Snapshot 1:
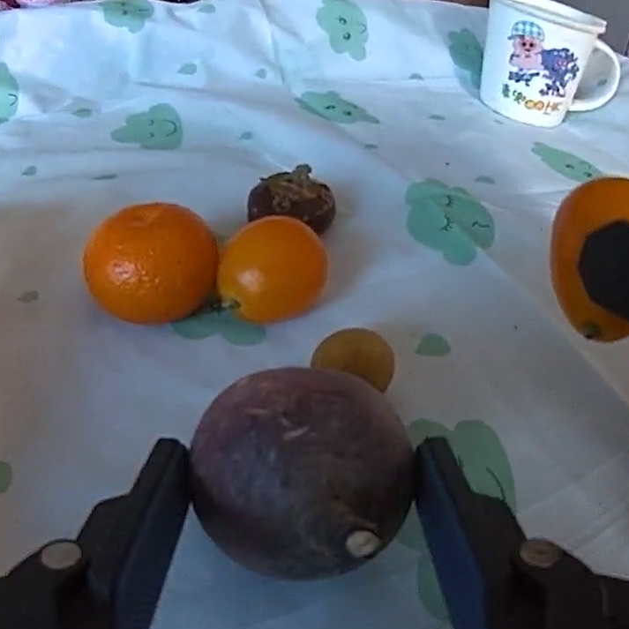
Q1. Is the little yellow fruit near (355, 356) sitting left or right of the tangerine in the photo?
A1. right

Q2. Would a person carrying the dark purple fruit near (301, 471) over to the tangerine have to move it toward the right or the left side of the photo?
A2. left

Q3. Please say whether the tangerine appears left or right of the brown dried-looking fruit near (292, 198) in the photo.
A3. left

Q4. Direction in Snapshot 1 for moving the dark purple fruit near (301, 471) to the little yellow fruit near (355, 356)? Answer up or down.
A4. up

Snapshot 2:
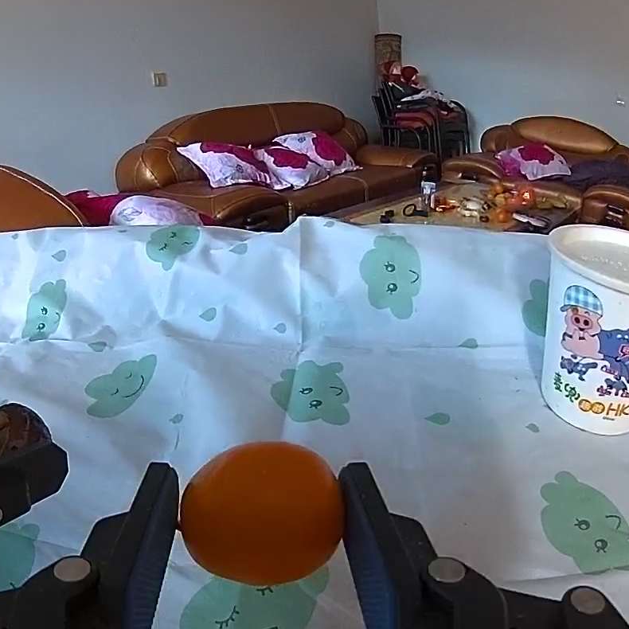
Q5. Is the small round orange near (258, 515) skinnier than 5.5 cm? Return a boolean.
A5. True

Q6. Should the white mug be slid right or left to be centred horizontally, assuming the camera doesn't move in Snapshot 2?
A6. left

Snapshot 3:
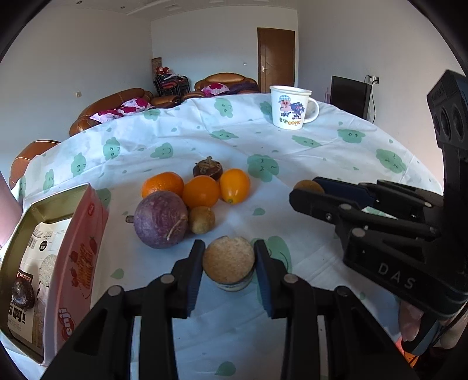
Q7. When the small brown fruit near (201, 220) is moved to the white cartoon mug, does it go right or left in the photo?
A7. right

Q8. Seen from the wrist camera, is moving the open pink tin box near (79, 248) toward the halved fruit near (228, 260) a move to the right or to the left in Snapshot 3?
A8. right

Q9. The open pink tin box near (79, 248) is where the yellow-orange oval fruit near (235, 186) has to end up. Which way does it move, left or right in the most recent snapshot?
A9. left

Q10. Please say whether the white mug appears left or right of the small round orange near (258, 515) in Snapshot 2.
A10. right

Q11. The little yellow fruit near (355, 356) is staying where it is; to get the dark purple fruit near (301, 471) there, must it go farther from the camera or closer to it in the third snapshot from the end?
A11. farther

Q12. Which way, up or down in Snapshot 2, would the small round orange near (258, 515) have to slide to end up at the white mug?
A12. up

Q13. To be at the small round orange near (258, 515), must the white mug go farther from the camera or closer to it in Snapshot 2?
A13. closer

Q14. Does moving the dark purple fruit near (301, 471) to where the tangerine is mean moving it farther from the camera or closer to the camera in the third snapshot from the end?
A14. farther

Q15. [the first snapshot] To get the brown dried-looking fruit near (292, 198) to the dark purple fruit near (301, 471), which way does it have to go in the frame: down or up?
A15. down

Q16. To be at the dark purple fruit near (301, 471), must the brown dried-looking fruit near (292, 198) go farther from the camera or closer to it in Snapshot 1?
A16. closer

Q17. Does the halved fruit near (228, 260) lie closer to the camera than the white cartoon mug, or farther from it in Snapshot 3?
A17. closer

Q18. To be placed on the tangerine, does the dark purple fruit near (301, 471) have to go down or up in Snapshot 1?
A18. up

